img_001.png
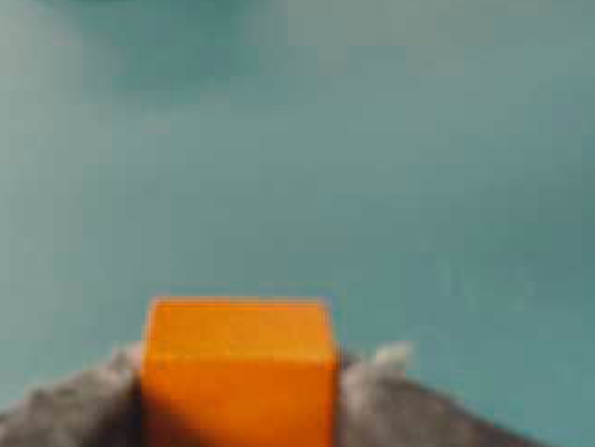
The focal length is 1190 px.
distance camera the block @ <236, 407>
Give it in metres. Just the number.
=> 0.147
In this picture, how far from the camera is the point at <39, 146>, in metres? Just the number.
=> 0.399
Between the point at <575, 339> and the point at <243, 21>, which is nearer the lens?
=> point at <575, 339>
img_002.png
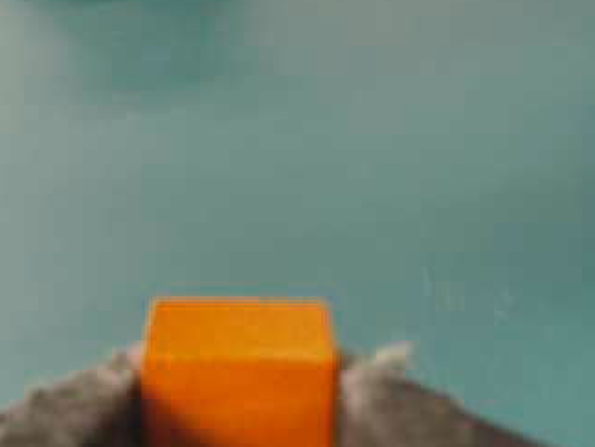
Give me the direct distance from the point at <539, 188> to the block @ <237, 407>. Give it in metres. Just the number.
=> 0.261
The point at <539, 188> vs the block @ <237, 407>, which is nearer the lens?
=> block @ <237, 407>
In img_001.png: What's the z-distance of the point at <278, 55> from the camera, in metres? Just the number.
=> 0.416
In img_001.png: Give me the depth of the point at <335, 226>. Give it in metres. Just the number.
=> 0.382
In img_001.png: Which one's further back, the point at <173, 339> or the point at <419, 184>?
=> point at <419, 184>
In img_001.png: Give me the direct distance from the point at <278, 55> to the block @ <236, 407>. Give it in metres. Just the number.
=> 0.280
